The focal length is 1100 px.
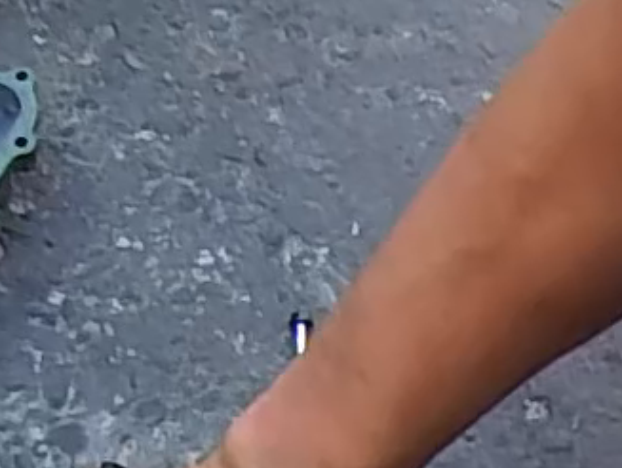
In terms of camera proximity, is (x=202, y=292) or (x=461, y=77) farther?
(x=461, y=77)

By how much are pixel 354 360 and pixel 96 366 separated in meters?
0.216

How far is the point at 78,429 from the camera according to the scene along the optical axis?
0.520 meters

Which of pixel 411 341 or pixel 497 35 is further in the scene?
pixel 497 35

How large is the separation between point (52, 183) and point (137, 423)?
0.477 feet

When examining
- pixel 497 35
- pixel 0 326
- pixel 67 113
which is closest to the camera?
pixel 0 326

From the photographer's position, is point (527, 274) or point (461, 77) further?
point (461, 77)

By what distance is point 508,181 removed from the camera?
33.1 cm

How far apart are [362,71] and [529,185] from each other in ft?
1.104

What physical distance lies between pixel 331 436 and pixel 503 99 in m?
0.119

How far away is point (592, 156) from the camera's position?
1.035 ft

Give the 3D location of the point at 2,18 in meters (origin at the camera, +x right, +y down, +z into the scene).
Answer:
(-0.182, -0.128, 0.641)

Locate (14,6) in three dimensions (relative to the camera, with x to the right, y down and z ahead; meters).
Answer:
(-0.177, -0.136, 0.646)

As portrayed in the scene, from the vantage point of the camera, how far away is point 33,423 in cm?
51.9

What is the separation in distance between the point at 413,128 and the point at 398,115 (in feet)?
0.040

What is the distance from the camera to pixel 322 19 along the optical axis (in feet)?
2.197

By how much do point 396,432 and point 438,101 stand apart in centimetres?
32.8

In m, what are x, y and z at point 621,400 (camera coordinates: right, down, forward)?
(0.151, 0.081, 0.551)

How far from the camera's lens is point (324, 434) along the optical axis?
36.0 centimetres

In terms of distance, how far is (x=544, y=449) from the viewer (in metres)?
0.534

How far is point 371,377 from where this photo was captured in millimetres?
351

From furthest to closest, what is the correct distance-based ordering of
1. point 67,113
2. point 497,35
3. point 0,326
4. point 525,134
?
point 497,35
point 67,113
point 0,326
point 525,134

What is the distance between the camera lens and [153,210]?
23.07 inches
